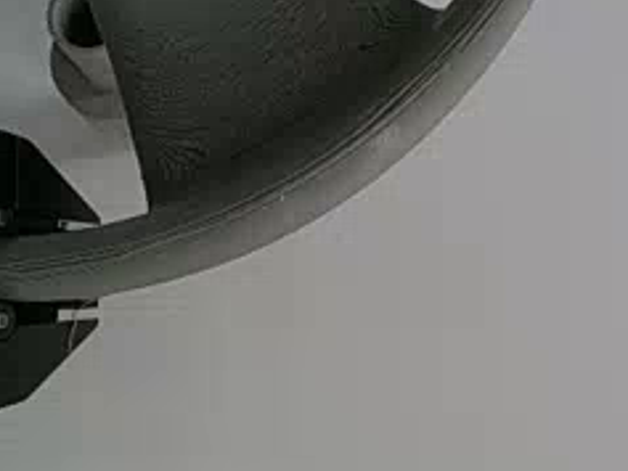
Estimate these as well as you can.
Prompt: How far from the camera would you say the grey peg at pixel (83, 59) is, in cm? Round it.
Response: Around 26cm.

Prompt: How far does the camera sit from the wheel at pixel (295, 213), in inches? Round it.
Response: Somewhere near 5in.

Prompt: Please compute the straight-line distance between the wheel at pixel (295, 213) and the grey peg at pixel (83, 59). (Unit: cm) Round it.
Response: About 19cm, straight-line.

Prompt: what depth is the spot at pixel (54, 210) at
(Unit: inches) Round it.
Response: Maybe 5in.

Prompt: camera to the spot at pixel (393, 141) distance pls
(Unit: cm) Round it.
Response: 11cm, roughly.

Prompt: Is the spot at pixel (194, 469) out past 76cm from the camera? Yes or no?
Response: No.

